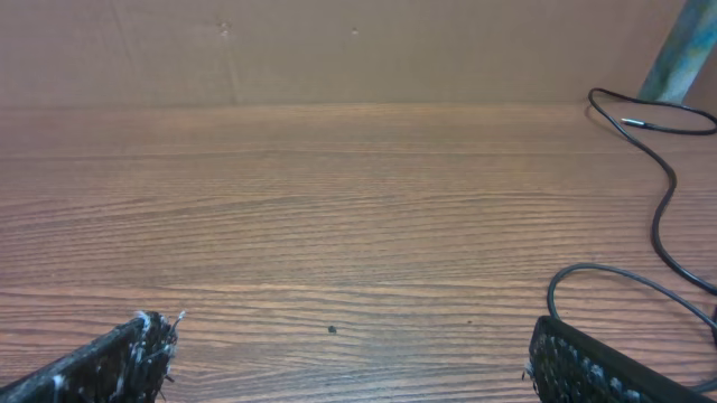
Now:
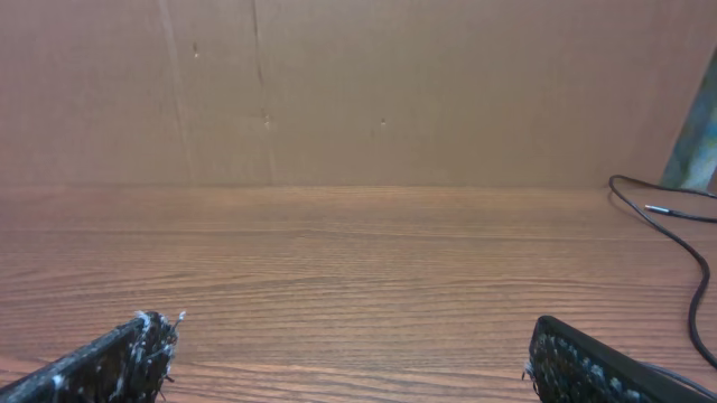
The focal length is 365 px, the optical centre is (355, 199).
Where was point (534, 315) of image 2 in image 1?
[507, 228]
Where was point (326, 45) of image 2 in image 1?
out of view
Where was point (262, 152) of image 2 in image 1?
[222, 67]
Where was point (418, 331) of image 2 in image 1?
[391, 247]
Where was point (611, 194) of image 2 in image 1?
[589, 107]
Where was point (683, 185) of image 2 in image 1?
[660, 98]
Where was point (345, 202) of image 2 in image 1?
[316, 120]
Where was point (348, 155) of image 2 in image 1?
[318, 68]
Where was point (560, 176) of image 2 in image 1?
[540, 89]
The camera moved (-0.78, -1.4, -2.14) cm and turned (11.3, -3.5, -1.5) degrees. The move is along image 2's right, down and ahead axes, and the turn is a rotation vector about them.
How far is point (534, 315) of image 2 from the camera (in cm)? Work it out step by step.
In image 1: (507, 228)
Lens distortion: small
Corrected for the turn = (507, 228) rotated by (-11.3, 3.5, 1.5) degrees = (539, 309)
Disparity in y = 309 - 315 = -6 px, too small to triangulate
Depth ≈ 35.0 cm
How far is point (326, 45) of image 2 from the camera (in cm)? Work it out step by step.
In image 1: out of view, so can't triangulate
Depth ≈ 54.8 cm
